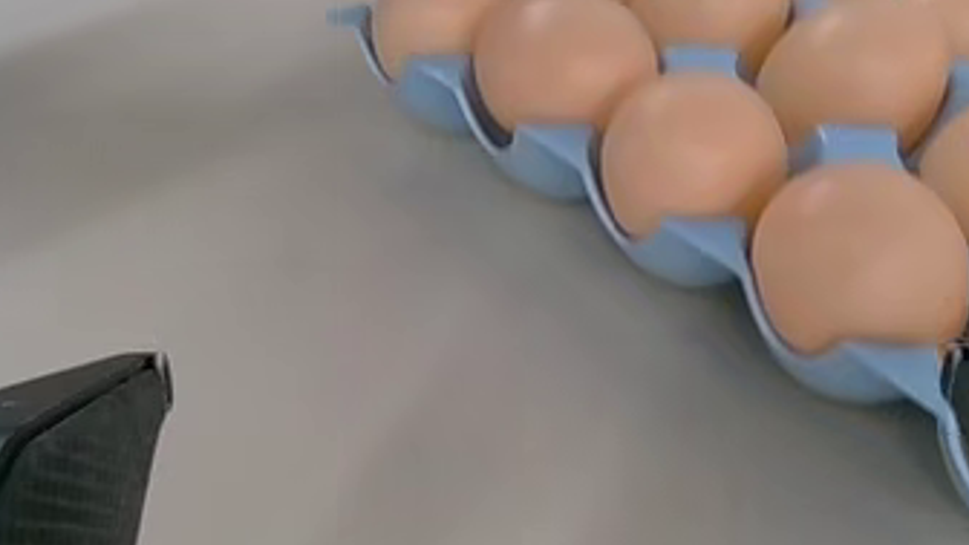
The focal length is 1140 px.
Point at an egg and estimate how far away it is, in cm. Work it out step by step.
Pixel: (857, 252)
Edges: (754, 266), (966, 247)
Size in pixels = √((966 − 754)² + (266 − 247)²) = 213 px
Physical size ≈ 4.2 cm
Distance from the camera = focal length × physical size ÷ size in pixels = 1140 × 4.2 ÷ 213 = 22.5 cm
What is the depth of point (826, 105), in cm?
28.2
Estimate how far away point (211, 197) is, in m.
0.314
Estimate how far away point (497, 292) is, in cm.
28.1
